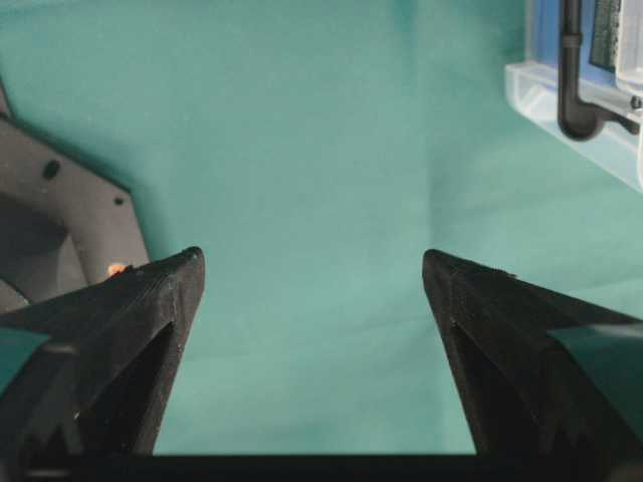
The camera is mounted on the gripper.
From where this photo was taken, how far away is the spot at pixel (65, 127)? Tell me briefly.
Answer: Looks like 14.5 inches.
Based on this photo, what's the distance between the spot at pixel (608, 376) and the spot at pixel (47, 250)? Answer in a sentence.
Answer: That's roughly 14.0 inches.
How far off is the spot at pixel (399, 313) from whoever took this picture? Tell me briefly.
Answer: Roughly 17.8 inches from the viewpoint.
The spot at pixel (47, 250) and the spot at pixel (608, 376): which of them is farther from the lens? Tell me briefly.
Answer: The spot at pixel (47, 250), I'd say.
